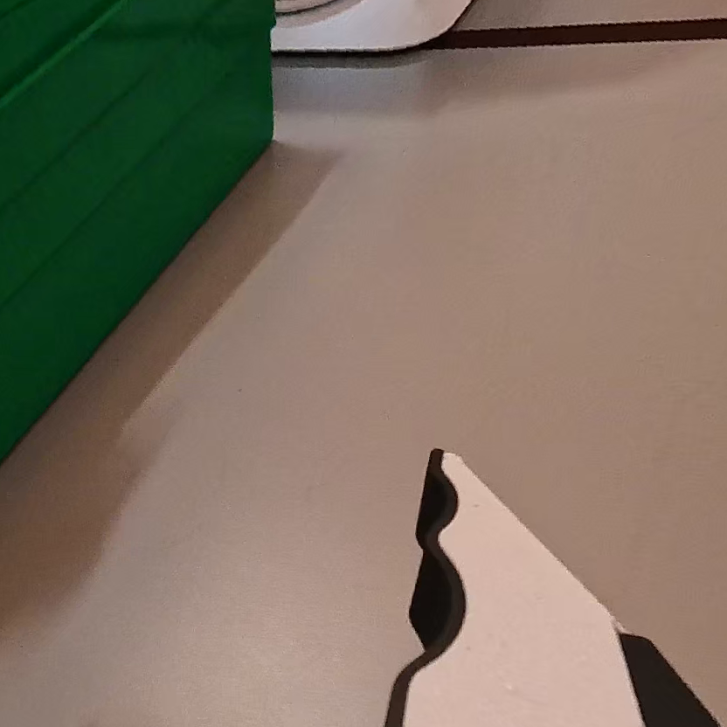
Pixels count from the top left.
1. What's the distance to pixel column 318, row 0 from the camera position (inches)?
19.3 inches
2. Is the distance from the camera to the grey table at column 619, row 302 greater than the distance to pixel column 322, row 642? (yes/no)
yes
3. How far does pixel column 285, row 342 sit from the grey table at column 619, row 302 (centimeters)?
11.4 centimeters
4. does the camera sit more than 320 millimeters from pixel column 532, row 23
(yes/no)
yes
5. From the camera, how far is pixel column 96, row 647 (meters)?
0.183 meters
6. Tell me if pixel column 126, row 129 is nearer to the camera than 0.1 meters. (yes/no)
no
